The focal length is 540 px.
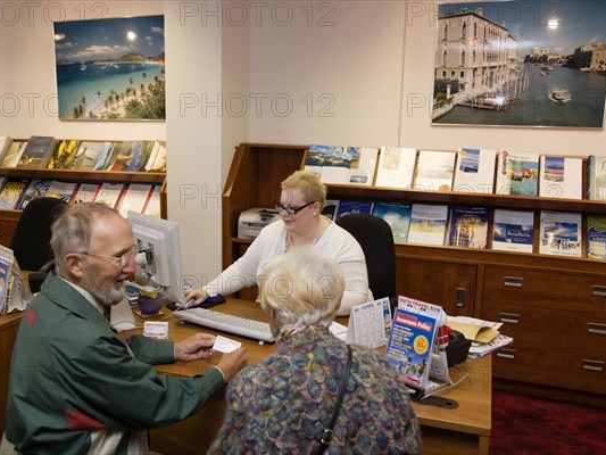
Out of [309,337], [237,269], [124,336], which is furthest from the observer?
[237,269]

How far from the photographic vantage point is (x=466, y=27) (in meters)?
3.74

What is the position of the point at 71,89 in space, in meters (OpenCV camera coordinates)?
(-2.06, -1.23, 4.74)

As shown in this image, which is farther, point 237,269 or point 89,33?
point 89,33

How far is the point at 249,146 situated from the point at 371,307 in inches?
98.1

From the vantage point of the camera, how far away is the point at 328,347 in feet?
4.34

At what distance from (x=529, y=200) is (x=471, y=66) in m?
1.03

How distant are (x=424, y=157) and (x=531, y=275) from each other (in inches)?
42.0

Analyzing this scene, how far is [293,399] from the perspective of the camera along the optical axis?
1.25 m

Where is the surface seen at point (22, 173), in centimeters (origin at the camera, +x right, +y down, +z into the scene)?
(-246, -47, 466)

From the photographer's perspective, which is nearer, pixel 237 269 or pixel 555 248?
pixel 237 269

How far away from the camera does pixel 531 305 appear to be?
11.2ft

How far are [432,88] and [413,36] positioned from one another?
0.39 meters

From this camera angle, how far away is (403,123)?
157 inches

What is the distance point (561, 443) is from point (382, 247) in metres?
1.44

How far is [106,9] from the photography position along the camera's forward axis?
15.0 ft

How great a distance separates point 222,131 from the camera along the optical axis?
3853mm

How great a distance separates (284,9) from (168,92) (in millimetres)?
1109

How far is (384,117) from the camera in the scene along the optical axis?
402cm

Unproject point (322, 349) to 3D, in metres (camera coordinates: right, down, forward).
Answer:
(0.05, 0.30, 1.32)

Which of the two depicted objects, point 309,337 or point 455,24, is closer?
point 309,337

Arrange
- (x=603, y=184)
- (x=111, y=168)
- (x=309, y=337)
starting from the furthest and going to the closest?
(x=111, y=168) → (x=603, y=184) → (x=309, y=337)

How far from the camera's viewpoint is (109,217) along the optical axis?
1663 millimetres
